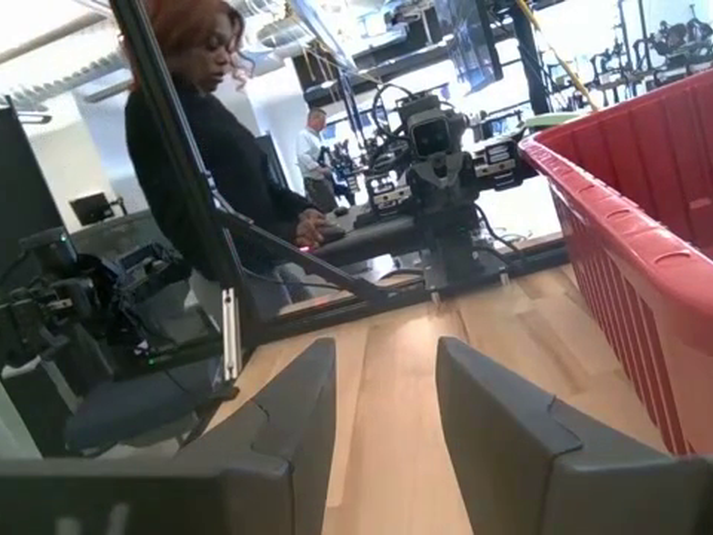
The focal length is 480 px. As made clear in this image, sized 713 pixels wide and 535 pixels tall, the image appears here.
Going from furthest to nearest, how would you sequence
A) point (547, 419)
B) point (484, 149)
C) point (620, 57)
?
point (620, 57) → point (484, 149) → point (547, 419)

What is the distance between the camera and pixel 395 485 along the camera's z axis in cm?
39.2

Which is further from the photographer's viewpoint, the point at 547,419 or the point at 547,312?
the point at 547,312

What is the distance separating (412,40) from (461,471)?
5.801 m

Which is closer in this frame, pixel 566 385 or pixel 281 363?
pixel 566 385

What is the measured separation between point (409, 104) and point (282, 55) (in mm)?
5137

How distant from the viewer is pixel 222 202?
76.8cm

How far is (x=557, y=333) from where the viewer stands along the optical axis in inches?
21.51

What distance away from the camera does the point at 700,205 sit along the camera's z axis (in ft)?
1.806

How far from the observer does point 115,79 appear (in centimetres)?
456.1

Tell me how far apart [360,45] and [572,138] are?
5280 mm

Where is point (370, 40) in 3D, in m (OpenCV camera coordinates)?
(0.155, -2.480, 5.269)

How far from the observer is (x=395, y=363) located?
0.605m

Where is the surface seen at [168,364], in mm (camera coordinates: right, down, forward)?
(-344, 178, 873)

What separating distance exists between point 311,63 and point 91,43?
2.162 m

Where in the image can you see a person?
[196,134]

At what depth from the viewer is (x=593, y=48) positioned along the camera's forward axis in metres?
4.289

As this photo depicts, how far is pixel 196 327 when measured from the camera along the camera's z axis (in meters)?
0.903
